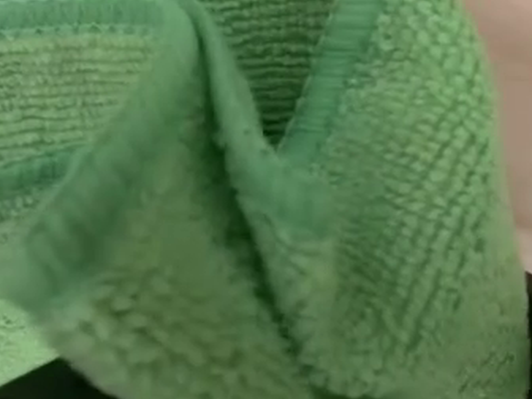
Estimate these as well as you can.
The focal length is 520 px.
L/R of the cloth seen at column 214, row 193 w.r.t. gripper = Left
